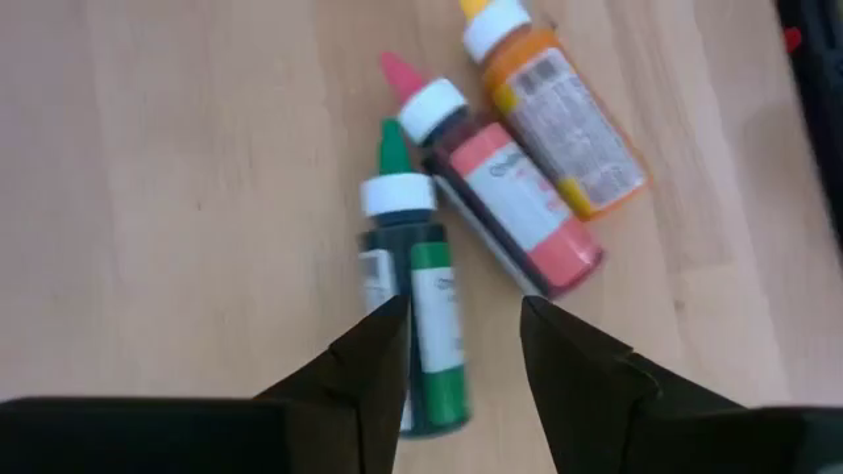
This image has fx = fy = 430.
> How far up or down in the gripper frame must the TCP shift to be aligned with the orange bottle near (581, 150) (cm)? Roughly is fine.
up 3
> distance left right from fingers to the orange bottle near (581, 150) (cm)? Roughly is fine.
right 5
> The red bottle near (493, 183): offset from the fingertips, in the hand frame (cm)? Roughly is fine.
right 2, up 2 and forward 6
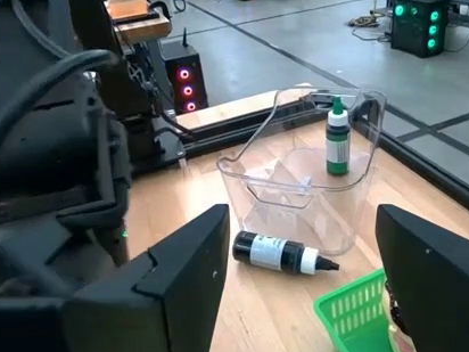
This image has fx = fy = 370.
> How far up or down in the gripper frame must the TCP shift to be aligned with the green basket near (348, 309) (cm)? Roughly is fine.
down 19
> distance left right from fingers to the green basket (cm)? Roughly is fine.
right 6
